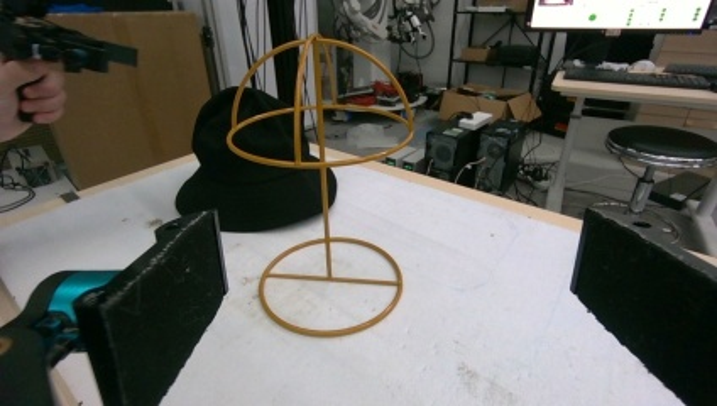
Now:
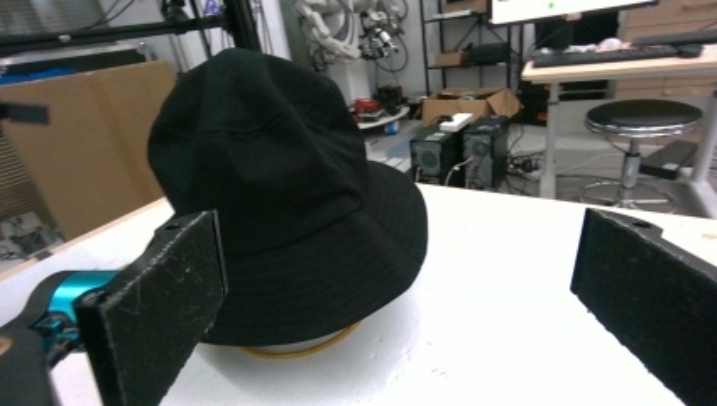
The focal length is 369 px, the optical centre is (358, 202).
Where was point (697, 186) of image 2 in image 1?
[701, 220]
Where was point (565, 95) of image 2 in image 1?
[587, 110]
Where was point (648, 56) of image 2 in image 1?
[681, 85]
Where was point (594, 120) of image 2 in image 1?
[614, 141]
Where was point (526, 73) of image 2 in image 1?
[556, 83]
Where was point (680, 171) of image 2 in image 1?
[687, 203]
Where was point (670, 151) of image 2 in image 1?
[680, 181]
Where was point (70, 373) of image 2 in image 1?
hidden
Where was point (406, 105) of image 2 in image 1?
[425, 94]
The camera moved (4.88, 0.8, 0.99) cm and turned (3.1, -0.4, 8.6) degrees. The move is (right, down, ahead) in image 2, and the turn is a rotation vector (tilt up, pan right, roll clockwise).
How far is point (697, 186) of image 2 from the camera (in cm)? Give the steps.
Same point in image 1: (701, 220)
Lens distortion: small
Without the rotation = (701, 220) rotated by (-3.1, 0.4, -8.6) degrees = (706, 188)
Parallax in x = 706 - 697 = 9 px, too small to triangulate
Depth ≈ 150.4 cm
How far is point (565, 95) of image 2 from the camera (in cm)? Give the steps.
Same point in image 1: (587, 110)
Lens distortion: small
Without the rotation = (587, 110) rotated by (-3.1, 0.4, -8.6) degrees = (573, 98)
Parallax in x = 573 - 565 = 8 px, too small to triangulate
Depth ≈ 240.0 cm
